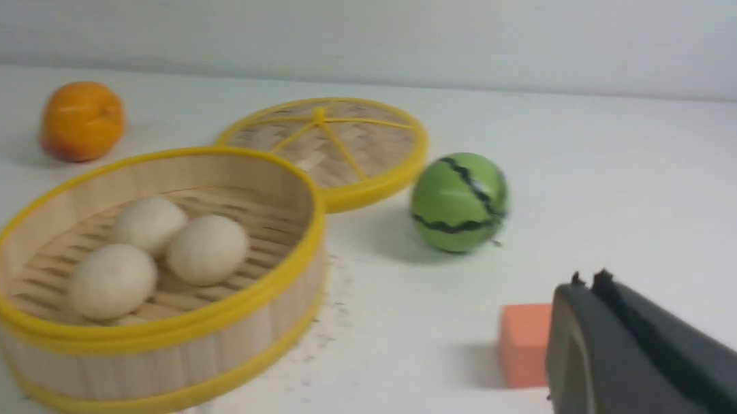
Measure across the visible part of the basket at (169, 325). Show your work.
True size ≈ 19.3 cm
Edge pixels: (0, 332), (323, 232)
Size in the image = √((323 - 0)² + (332 - 232)²) = 338 px
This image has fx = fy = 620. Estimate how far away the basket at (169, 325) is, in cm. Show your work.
Distance from the camera = focal length × true size / size in the image = 620 × 19.3 / 338 = 35.4 cm
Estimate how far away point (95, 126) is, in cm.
60.8
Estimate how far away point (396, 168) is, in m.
0.54
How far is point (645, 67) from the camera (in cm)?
70.9
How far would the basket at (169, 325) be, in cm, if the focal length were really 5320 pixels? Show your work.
Distance from the camera = focal length × true size / size in the image = 5320 × 19.3 / 338 = 303.8 cm
